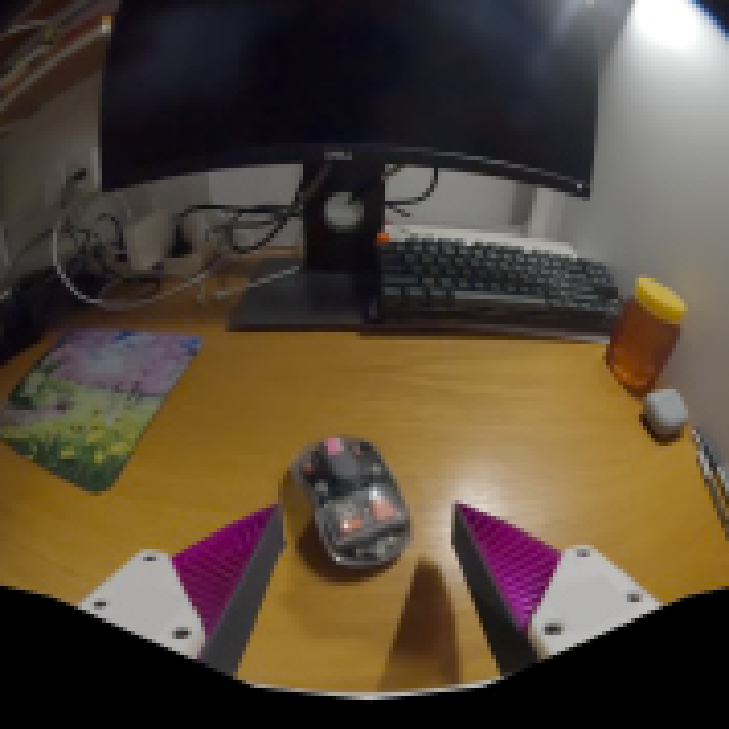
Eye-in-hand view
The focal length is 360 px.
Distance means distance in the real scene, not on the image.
From point (387,411) to point (112,346) it is 13 inches.
The range from the camera to point (575,571) is 3 inches.
Given point (534,522) and point (112,346), the farther one from the lens is point (112,346).
The Euclidean distance from point (473,223) to point (149,280) measures 23 inches.
Seen from the camera, point (387,411) lies at a depth of 12 inches.
Between point (268,284) and point (473,223), the object deeper in the scene is point (473,223).
